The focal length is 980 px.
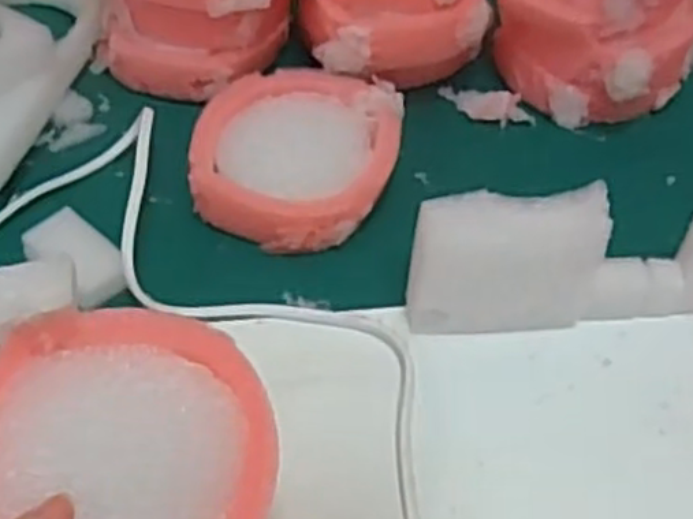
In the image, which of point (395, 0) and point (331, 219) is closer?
point (331, 219)

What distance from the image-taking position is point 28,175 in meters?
0.473

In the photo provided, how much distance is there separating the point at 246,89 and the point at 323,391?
18.3 centimetres

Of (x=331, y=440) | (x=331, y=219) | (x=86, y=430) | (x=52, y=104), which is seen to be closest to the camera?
(x=86, y=430)

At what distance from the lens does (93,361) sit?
30.3 centimetres

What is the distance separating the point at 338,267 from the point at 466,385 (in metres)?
0.088

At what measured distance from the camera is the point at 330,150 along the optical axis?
479mm

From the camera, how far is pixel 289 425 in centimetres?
38.1

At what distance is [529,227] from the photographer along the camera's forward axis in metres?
0.388

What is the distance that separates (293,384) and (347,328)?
3.8 centimetres

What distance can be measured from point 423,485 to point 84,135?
259mm

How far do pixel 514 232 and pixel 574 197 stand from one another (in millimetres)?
27

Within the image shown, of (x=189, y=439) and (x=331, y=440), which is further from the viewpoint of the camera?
(x=331, y=440)

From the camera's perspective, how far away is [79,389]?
11.79 inches

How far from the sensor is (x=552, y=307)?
413 millimetres

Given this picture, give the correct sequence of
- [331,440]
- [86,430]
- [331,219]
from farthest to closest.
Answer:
[331,219], [331,440], [86,430]

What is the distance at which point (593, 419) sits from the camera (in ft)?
1.341

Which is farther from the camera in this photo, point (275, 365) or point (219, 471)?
point (275, 365)

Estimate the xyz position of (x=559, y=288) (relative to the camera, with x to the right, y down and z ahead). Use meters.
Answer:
(0.087, 0.012, 0.403)

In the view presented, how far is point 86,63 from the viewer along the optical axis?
0.537m

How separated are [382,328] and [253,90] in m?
0.158

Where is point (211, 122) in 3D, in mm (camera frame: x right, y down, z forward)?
(-67, -68, 484)

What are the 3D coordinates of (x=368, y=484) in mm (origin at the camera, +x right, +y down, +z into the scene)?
(8, 85, 373)
